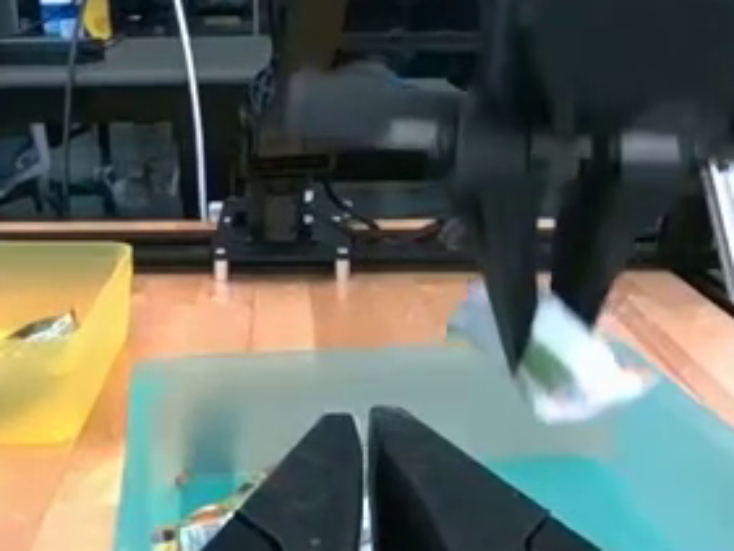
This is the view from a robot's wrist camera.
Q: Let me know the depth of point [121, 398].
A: ~20.6 inches
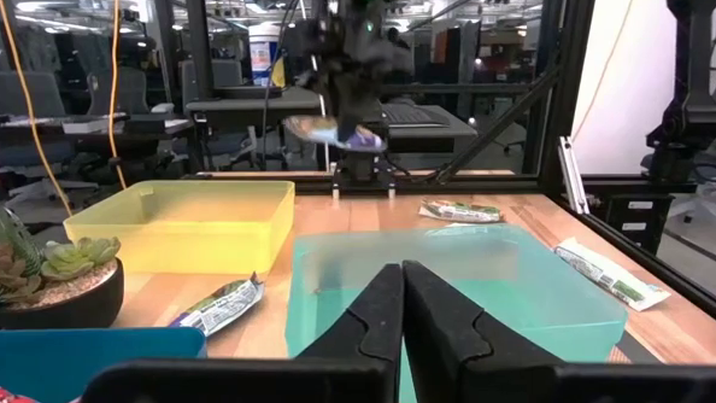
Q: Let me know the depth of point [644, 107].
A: ~103.3 inches
